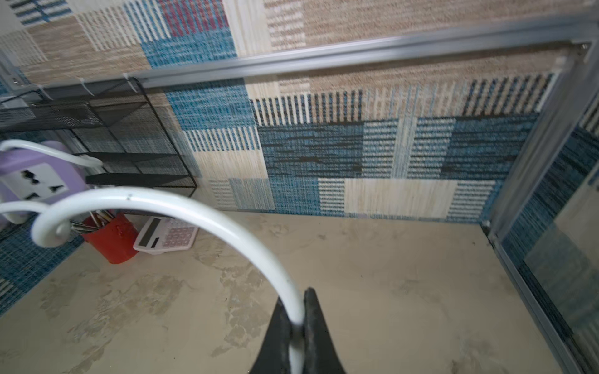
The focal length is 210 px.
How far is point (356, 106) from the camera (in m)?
0.438
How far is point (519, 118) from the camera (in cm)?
38.2
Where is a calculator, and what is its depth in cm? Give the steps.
Position in the image: (167, 234)
Edge pixels: (140, 231), (192, 243)
Apparent size = sqrt((192 - 140)**2 + (243 - 231)**2) = 53 px
True size ~ 15.6 cm
Distance = focal length * true size / apparent size = 210 * 15.6 / 53 = 61.8 cm
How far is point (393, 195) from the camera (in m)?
0.540
